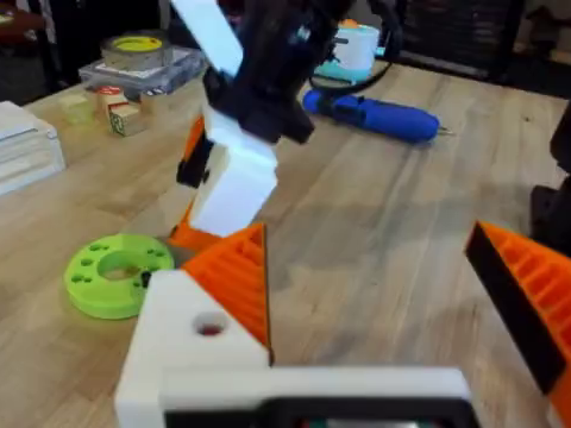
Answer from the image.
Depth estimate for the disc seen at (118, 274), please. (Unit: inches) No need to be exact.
Roughly 15 inches
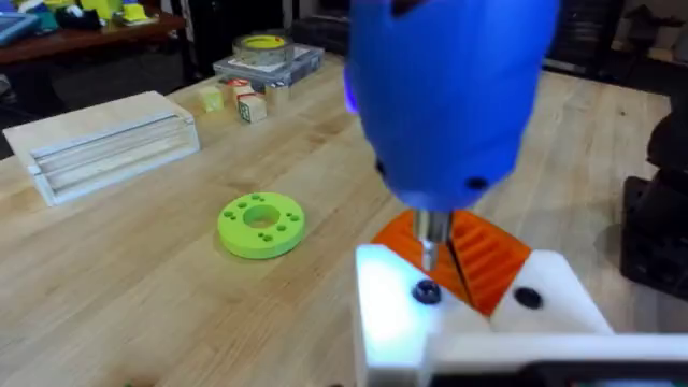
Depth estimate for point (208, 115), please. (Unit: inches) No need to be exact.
Roughly 25 inches
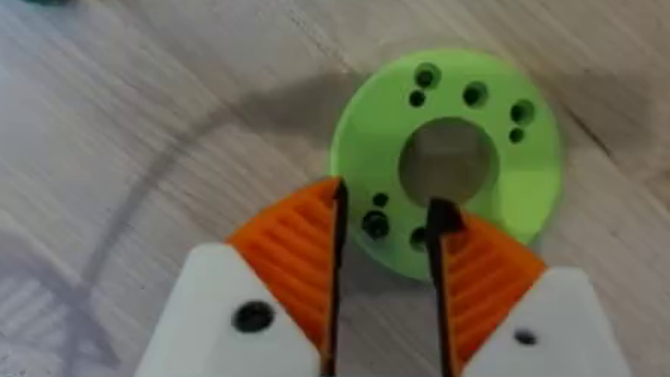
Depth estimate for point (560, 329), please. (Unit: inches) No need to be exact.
Roughly 5 inches
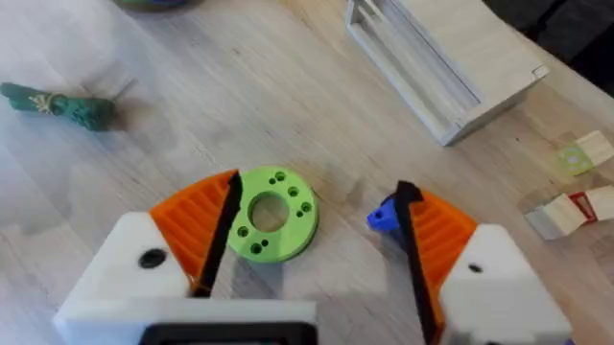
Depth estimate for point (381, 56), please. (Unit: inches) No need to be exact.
Roughly 15 inches
